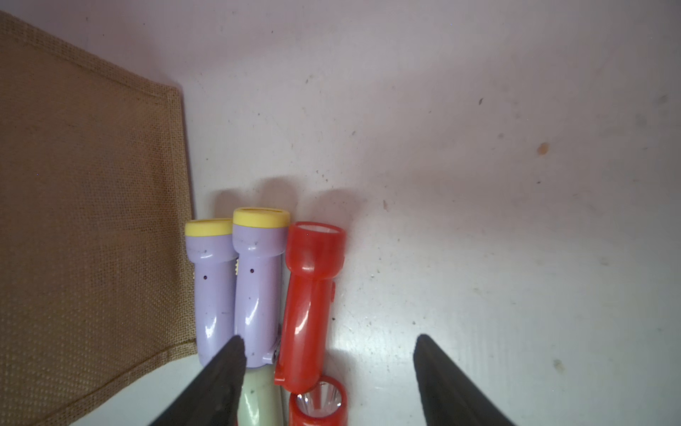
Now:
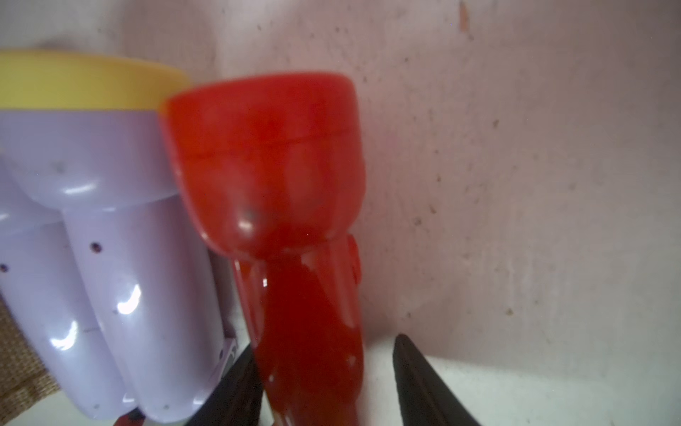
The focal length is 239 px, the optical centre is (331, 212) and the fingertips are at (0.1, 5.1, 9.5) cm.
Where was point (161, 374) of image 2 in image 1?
[256, 334]
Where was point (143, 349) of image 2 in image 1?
[253, 317]
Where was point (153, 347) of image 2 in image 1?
[257, 317]
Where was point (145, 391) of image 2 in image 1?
[248, 340]
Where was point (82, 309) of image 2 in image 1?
[224, 301]
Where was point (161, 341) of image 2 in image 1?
[261, 316]
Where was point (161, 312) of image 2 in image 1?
[264, 302]
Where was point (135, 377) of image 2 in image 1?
[246, 331]
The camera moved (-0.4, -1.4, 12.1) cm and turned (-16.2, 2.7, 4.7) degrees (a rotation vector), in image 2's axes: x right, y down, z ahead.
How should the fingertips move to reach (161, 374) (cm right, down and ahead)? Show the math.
Match in image 1: (256, 334)
Lens distortion: small
Corrected for the turn = (256, 334) rotated by (16.2, -2.7, -4.7) degrees = (258, 264)
Parallax in y = 264 - 374 = -110 px
Pixels from centre = 264 - 212 = 52 px
Depth = (focal length * move down - pixels from centre * move ahead) / parallax = (239 * (-1.4) - 52 * 12.1) / (-110) = (-334.6 - 629.2) / (-110) = -963.8 / (-110) = 8.8 cm
Right of the camera: about -6.2 cm
Down from the camera: about 5.6 cm
From the fingertips = (right, down, depth) - fingertips = (-6.2, 5.6, 8.8) - (0.1, 5.1, 9.5) = (-6.3, 0.5, -0.7) cm
Would the fingertips close on that exact spot? no
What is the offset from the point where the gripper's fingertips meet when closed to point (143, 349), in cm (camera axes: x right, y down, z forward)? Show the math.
Match in image 1: (253, 317)
Lens distortion: small
Corrected for the turn = (253, 317) rotated by (16.2, -2.7, -4.7) degrees = (253, 250)
Parallax in x = 253 - 143 = 110 px
Pixels from centre = 253 - 331 = -78 px
Depth = (focal length * move right - pixels from centre * move ahead) / parallax = (239 * (-0.4) - (-78) * 12.1) / 110 = (-95.6 - (-943.8)) / 110 = 848.2 / 110 = 7.7 cm
Right of the camera: about -6.1 cm
Down from the camera: about 4.1 cm
From the fingertips = (right, down, depth) - fingertips = (-6.1, 4.1, 7.7) - (0.1, 5.1, 9.5) = (-6.2, -1.0, -1.8) cm
Would the fingertips close on that exact spot? no
